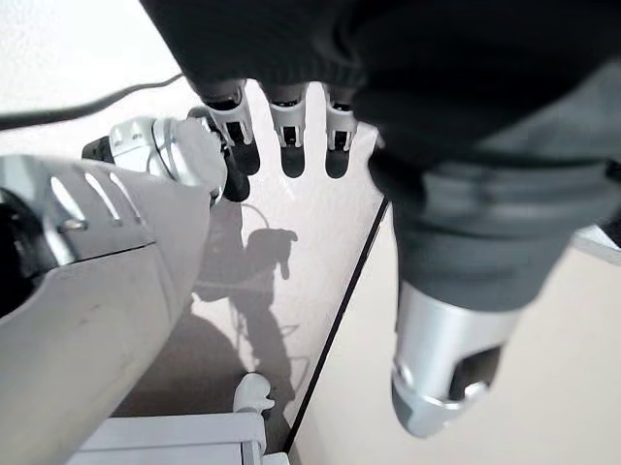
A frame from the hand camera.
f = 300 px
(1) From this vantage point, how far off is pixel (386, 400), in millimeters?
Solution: Approx. 606 mm
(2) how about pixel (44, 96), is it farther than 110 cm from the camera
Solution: No
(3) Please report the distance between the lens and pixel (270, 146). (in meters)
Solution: Approx. 0.660 m
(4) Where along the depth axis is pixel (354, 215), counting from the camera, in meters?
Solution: Approx. 0.757 m
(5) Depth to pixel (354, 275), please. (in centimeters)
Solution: Approx. 80.5 cm
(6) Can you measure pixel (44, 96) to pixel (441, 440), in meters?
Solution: Approx. 0.881 m
